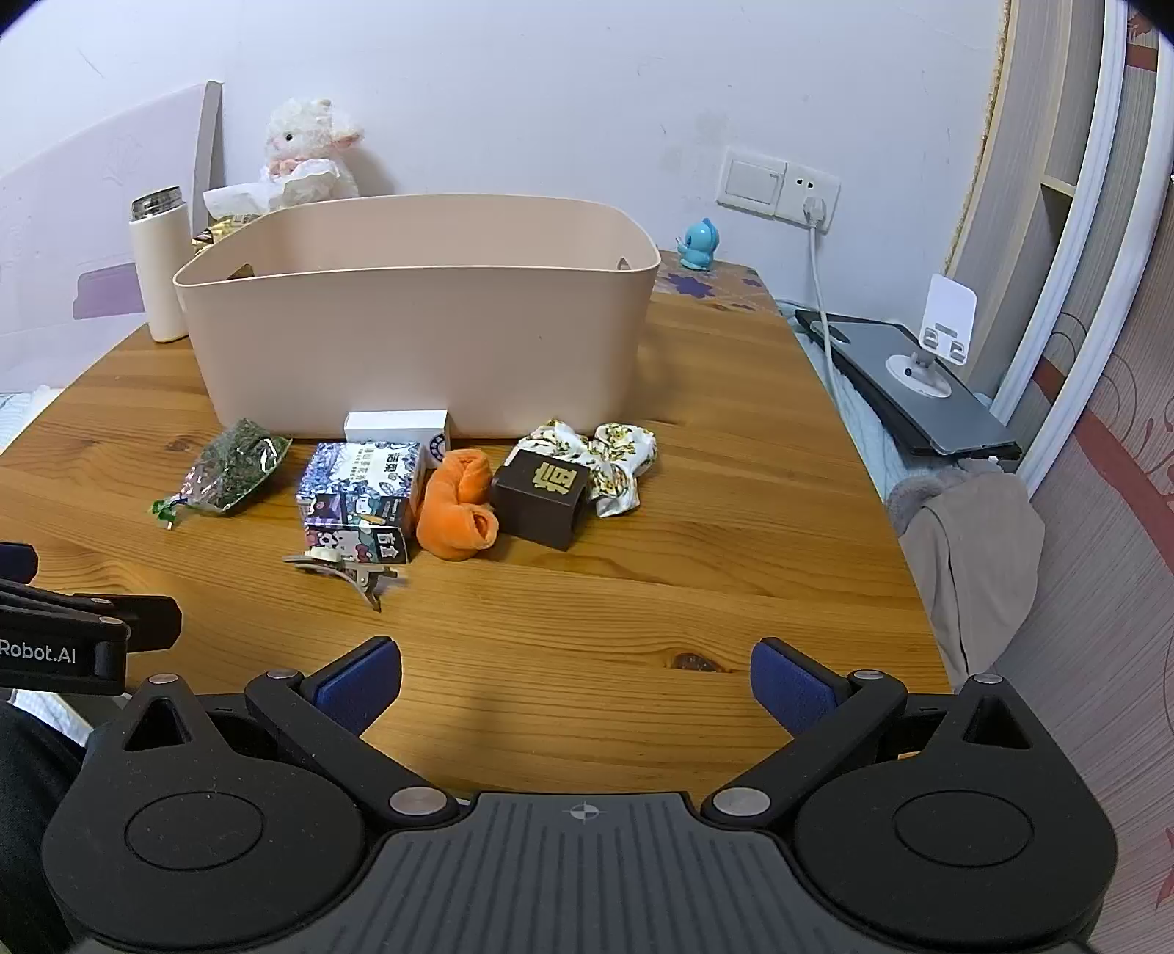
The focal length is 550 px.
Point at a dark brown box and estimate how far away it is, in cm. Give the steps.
Location: (540, 494)
Opposite edges: (492, 483), (582, 510)
Size in the image = √((582 - 492)² + (510 - 483)²) = 94 px
Actual size ≈ 4.5 cm
Depth = focal length × actual size / size in the image = 550 × 4.5 / 94 = 26.3 cm
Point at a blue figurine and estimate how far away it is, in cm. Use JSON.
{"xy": [698, 246], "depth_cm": 63.6}
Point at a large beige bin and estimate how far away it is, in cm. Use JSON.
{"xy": [495, 310], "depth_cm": 26.0}
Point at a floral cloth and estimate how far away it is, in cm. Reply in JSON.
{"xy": [621, 452], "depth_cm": 30.6}
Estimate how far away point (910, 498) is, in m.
0.474
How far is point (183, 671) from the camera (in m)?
0.194
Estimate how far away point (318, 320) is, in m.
0.249
